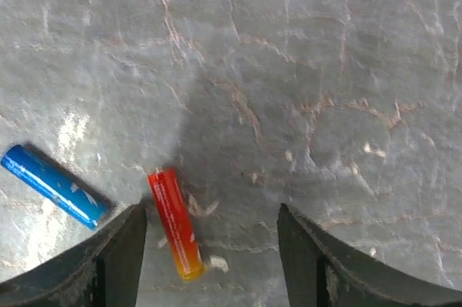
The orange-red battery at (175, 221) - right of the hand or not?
Nope.
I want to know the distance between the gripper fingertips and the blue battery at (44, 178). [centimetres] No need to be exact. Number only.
6
